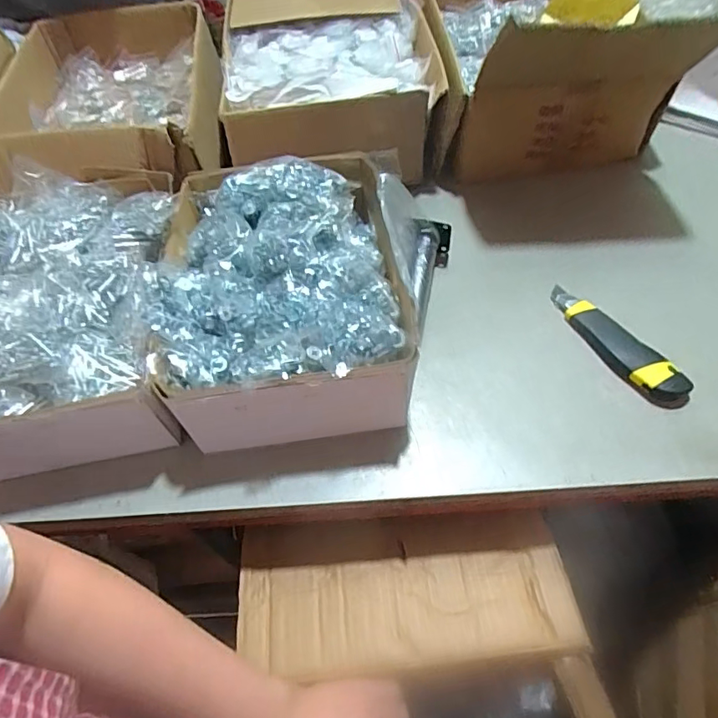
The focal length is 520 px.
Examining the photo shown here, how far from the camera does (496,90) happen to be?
1.908 ft

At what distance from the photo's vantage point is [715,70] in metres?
0.70

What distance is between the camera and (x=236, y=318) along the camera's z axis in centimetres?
47.1

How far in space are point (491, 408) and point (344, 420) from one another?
0.503 ft

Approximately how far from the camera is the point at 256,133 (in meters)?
0.62

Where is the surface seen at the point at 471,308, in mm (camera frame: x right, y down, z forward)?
(129, -56, 603)

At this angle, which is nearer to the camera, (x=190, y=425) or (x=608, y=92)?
(x=190, y=425)

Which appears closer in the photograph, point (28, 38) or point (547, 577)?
point (547, 577)

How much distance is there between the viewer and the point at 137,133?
23.77 inches

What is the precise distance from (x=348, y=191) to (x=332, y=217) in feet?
0.14

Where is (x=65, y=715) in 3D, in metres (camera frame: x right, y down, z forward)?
(-0.140, 0.170, 0.239)

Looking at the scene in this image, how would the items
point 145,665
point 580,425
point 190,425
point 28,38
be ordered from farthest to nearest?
1. point 28,38
2. point 580,425
3. point 190,425
4. point 145,665

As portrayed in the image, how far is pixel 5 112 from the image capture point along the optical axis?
0.74 metres

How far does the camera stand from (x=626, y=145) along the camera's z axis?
25.77 inches

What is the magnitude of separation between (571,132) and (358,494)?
0.49m

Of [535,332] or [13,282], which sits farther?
[535,332]

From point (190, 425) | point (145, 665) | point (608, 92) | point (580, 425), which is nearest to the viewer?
point (145, 665)

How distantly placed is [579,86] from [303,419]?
458mm

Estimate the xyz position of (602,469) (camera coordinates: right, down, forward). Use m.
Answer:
(0.220, 0.101, 0.472)

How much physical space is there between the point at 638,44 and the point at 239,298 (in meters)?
0.45

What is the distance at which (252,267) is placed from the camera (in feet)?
1.66

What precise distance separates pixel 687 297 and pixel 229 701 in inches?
23.52

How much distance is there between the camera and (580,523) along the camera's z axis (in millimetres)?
740
